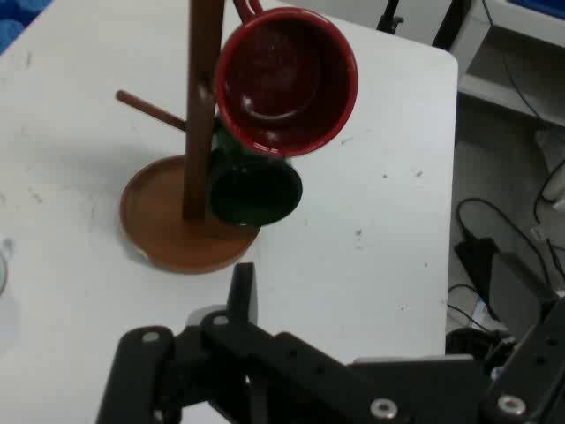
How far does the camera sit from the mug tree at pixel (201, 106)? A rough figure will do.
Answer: 17 in
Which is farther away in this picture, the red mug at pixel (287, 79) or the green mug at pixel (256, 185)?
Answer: The green mug
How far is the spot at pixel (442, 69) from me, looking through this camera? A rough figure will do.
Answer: 32 in
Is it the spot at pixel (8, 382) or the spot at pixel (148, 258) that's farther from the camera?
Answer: The spot at pixel (148, 258)
